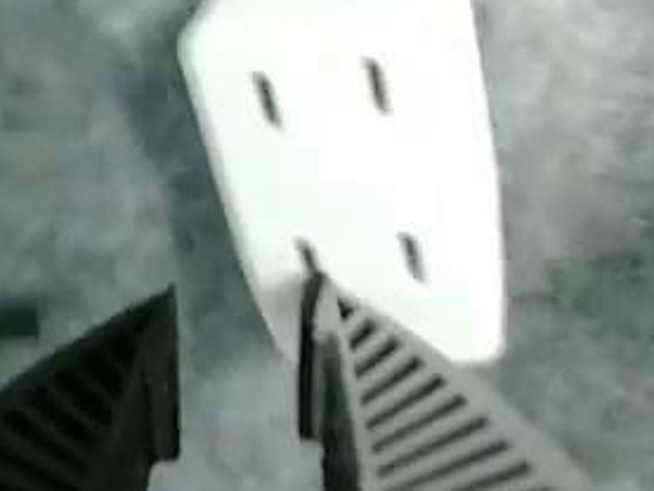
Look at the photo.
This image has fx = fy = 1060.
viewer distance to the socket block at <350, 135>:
13 cm
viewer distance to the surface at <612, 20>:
13 cm
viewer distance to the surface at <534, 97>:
13 cm
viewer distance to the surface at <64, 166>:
14 cm
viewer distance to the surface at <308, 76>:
12 cm
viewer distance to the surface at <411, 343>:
11 cm
